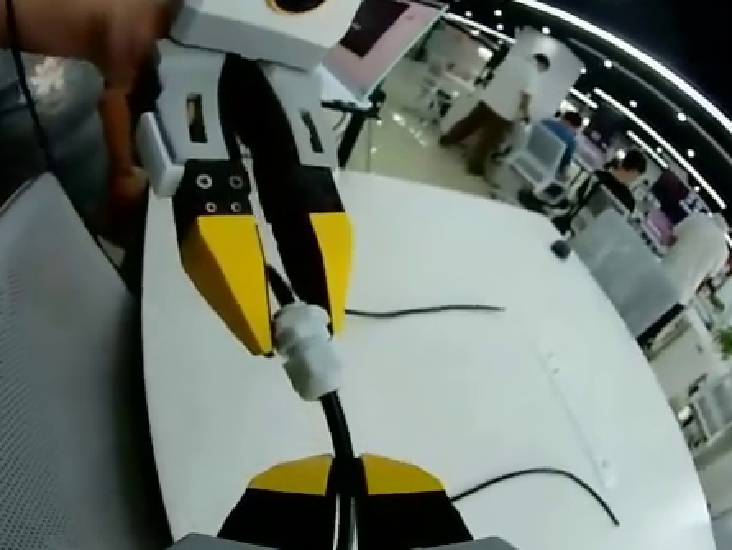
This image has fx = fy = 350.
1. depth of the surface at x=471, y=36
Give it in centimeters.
The depth is 452.0 cm.
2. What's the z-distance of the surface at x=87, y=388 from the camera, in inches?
Looks like 8.1 in.
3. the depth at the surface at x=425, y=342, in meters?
It's 0.447 m away.
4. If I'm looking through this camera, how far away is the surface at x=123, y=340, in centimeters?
About 28.0 cm from the camera.
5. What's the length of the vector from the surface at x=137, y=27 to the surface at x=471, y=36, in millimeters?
About 6103 mm, straight-line.
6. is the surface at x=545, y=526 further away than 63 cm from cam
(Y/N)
N.
